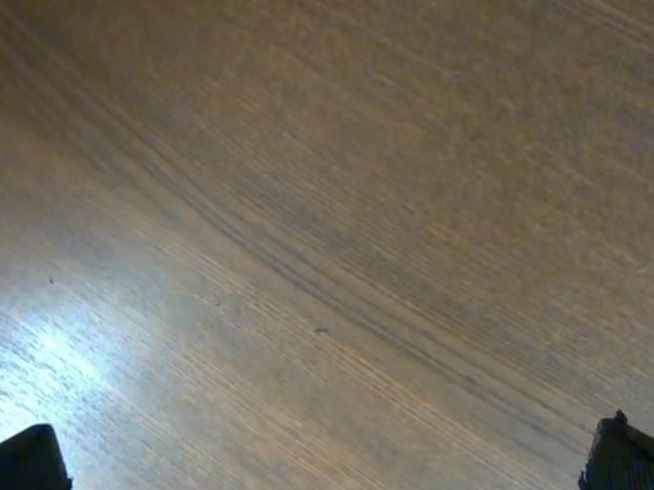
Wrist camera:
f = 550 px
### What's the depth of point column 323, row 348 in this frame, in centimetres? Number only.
26.3

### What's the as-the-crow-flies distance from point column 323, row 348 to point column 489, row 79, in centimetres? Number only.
14.4

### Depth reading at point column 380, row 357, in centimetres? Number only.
25.6

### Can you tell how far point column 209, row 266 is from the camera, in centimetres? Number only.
27.5

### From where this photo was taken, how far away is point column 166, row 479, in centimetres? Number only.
29.1

